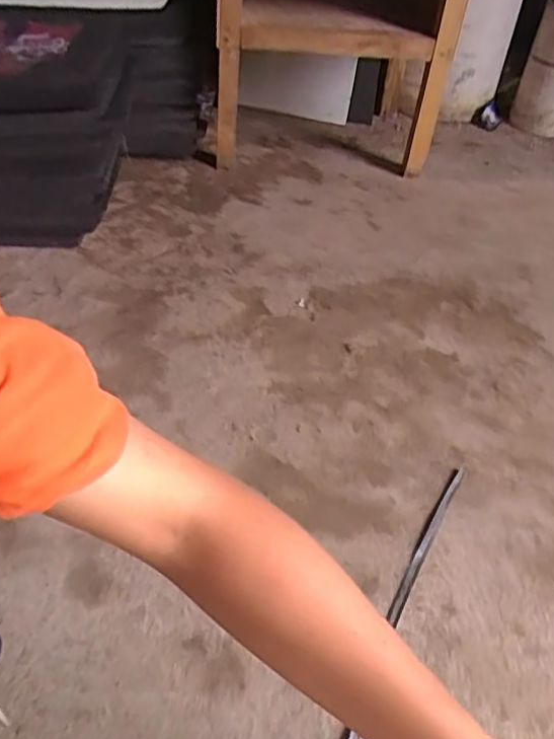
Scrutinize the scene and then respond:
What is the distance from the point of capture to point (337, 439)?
0.74 meters

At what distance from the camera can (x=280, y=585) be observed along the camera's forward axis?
268 mm

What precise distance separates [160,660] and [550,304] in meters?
0.77

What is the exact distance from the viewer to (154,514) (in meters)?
0.27

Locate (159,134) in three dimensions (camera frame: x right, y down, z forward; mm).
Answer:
(-224, -451, 1211)

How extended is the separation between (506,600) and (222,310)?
0.55 metres

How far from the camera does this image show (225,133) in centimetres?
117.0

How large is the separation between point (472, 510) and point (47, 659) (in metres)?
0.46

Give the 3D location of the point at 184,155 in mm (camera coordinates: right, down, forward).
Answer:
(-180, -420, 1236)

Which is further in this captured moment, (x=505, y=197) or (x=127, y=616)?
(x=505, y=197)

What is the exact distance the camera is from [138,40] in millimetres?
1113

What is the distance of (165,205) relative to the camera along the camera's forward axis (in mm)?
1125

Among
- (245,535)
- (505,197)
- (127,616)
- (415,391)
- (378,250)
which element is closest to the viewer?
(245,535)

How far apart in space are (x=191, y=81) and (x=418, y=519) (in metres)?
0.95

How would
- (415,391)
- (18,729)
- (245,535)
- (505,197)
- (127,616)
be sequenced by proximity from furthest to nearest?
(505,197)
(415,391)
(127,616)
(18,729)
(245,535)

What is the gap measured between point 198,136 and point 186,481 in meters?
1.07

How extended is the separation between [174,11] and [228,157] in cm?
25.0

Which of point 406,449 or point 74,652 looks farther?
point 406,449

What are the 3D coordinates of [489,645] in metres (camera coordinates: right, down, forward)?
(0.210, 0.272, 0.568)

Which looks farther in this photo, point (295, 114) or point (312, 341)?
point (295, 114)

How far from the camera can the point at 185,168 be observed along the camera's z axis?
121.9cm

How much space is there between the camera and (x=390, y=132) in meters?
1.42

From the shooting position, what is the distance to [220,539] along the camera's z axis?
0.899ft
